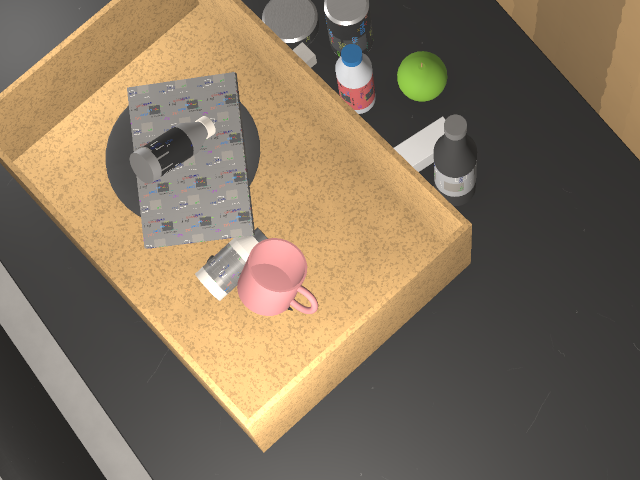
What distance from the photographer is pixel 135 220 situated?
217.1 centimetres

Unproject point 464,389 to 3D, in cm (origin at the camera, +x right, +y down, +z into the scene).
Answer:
(20.2, 20.9, 205.1)

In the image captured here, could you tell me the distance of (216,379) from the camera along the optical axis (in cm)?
208.3

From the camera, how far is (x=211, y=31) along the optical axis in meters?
2.259

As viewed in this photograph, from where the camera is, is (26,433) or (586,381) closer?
(586,381)

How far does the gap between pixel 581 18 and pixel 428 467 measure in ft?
2.269

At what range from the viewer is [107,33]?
2142mm

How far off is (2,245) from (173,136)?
34.7cm

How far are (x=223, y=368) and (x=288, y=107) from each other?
1.346 feet

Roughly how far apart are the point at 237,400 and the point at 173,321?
15.1 cm

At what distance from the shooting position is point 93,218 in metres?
2.177

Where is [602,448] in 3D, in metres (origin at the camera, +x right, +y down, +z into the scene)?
(0.386, 0.285, 2.009)

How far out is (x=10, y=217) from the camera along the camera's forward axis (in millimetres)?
2193

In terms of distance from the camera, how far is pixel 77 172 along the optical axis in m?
2.203

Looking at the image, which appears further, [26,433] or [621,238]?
[26,433]

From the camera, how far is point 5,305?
10.033 ft
